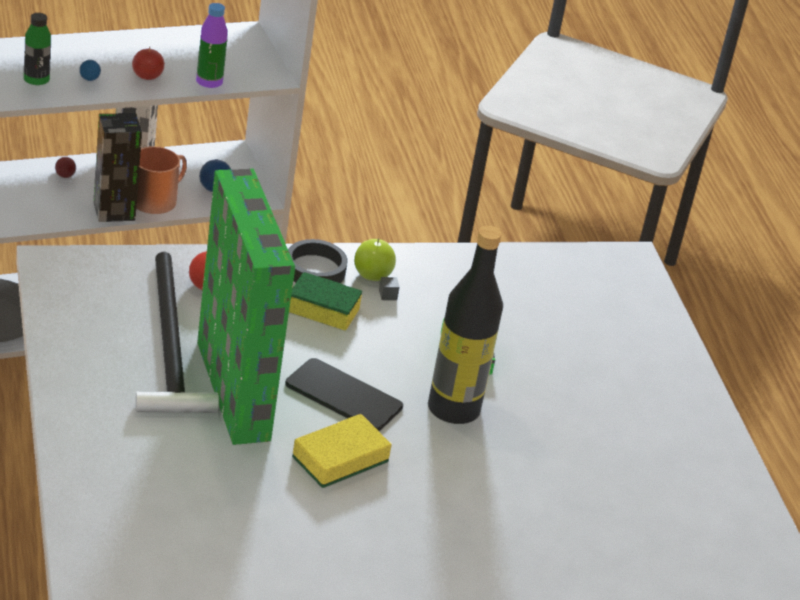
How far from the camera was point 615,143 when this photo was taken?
160.48 inches

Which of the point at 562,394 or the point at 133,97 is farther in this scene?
the point at 133,97

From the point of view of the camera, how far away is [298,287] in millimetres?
2939

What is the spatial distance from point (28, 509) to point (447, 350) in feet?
4.007

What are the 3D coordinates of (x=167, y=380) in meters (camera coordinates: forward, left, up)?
(2.756, 0.318, -0.110)

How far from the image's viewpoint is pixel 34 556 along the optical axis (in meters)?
3.565

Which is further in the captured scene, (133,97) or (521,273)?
(133,97)

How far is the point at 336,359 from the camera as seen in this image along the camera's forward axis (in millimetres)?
2875

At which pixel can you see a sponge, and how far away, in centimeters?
(325,301), 292.1 centimeters

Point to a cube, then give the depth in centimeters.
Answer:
[389,288], 299.1 centimeters

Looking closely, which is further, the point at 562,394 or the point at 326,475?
the point at 562,394

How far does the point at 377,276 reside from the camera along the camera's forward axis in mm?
3012

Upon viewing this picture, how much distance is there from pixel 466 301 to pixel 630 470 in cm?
33.8

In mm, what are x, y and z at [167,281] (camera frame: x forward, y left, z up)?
(2923, 338, 27)

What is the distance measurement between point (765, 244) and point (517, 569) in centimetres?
227.9

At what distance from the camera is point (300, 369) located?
283.2 centimetres

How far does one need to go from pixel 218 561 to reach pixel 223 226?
447 mm

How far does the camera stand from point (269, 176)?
407.4cm

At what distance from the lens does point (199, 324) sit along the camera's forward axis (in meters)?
2.836
